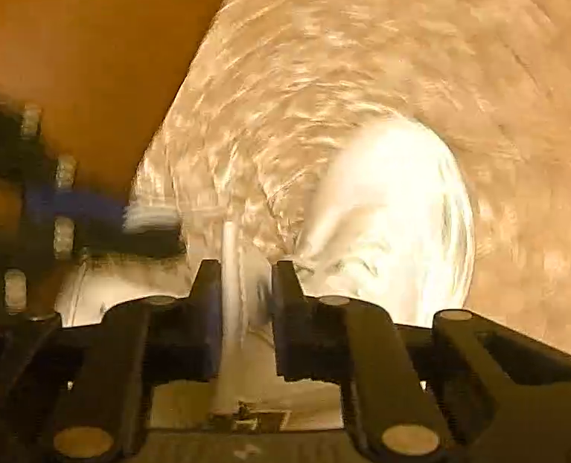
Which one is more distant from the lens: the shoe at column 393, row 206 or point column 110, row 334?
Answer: the shoe at column 393, row 206
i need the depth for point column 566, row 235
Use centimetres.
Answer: ~30.9 cm
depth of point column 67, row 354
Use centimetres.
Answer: ~8.2 cm
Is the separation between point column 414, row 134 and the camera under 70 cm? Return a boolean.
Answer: true
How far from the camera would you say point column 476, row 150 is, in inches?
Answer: ~14.3 in
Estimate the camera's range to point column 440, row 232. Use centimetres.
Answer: ~31.4 cm
